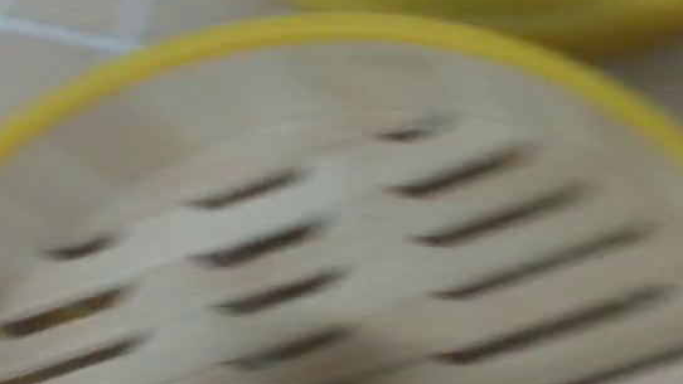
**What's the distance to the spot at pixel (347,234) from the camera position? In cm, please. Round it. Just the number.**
26

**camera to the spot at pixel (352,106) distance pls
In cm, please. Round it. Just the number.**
27

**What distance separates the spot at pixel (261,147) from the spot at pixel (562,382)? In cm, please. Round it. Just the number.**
9

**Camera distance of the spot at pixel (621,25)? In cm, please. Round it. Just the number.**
28

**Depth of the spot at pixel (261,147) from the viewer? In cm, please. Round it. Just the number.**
28

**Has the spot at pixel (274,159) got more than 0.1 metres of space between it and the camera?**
Yep

